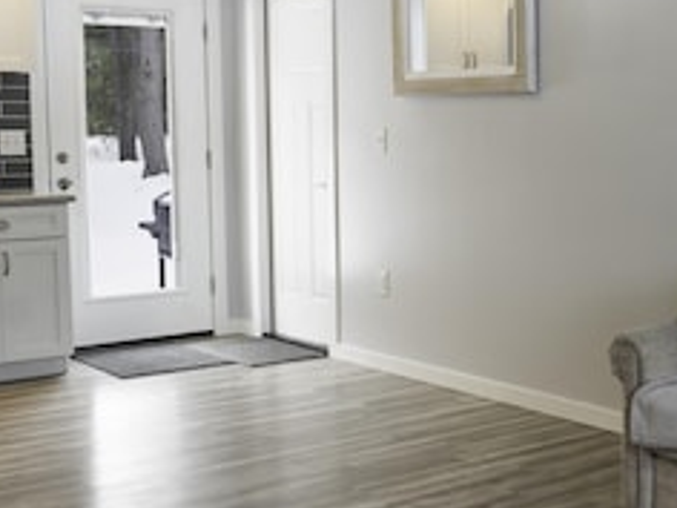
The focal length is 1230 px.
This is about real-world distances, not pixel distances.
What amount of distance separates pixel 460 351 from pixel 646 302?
1244 mm

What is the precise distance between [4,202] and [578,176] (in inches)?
110

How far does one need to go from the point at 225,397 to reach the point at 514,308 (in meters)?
1.41

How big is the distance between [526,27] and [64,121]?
9.28 feet

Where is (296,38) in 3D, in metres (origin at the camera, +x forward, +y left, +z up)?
(6.77, 0.21, 1.16)

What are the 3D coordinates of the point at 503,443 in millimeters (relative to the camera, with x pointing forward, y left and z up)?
(4685, -630, -724)

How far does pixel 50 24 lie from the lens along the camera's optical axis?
22.2 feet

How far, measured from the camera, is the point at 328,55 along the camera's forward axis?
6446 mm

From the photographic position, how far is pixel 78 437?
5147 millimetres

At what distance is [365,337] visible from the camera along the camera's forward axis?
6.34 m

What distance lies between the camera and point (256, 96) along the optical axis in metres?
7.09

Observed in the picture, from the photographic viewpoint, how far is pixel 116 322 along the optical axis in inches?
279

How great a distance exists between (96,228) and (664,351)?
4.22 metres

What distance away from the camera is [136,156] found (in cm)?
704

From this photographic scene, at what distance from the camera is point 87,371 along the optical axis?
6.48 meters

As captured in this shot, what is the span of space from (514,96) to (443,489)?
1.80 m

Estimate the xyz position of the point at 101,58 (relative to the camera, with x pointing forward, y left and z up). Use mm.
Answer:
(6914, 1236, 1048)

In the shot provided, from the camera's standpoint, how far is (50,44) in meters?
6.75
